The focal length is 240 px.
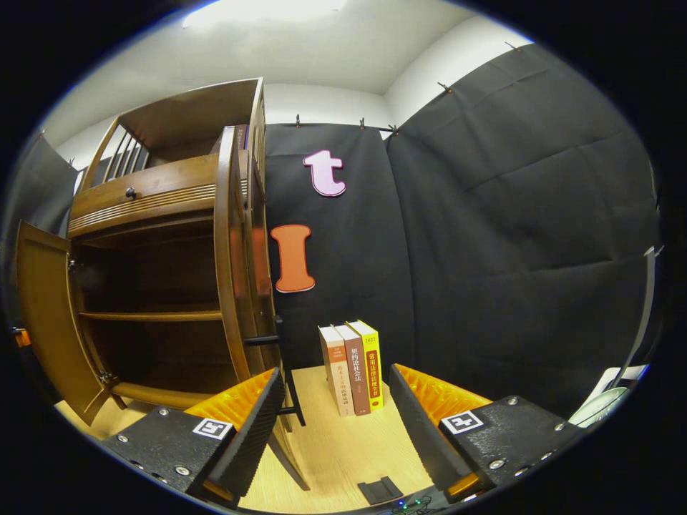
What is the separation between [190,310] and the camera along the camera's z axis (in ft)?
1.45

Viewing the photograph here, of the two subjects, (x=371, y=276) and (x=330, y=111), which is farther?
(x=330, y=111)

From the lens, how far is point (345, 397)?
49.3 cm

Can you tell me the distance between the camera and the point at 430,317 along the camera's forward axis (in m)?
0.97

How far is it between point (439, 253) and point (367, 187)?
0.52 m

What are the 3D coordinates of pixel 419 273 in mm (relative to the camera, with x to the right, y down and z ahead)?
(369, 86, 1057)

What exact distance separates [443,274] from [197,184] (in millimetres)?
939

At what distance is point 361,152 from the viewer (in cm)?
115.3

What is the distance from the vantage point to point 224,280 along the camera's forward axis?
0.14m

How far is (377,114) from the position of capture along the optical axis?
1900mm

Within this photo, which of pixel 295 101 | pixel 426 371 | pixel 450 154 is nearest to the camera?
pixel 450 154

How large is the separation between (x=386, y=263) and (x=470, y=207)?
0.49m

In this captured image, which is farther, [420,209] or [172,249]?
[420,209]

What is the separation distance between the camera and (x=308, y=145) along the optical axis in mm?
1087

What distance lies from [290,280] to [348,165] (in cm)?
73.0

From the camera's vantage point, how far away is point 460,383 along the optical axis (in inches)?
28.99

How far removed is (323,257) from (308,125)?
0.89 metres

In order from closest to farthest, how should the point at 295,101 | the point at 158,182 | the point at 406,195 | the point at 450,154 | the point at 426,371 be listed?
1. the point at 158,182
2. the point at 450,154
3. the point at 426,371
4. the point at 406,195
5. the point at 295,101

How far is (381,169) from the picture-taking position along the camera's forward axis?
1.14 meters

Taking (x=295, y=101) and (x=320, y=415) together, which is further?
(x=295, y=101)

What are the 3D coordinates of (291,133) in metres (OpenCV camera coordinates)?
(-0.277, -0.787, 1.075)

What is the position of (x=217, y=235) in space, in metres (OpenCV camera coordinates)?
(-0.091, -0.019, 0.147)

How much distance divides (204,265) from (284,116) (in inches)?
67.95
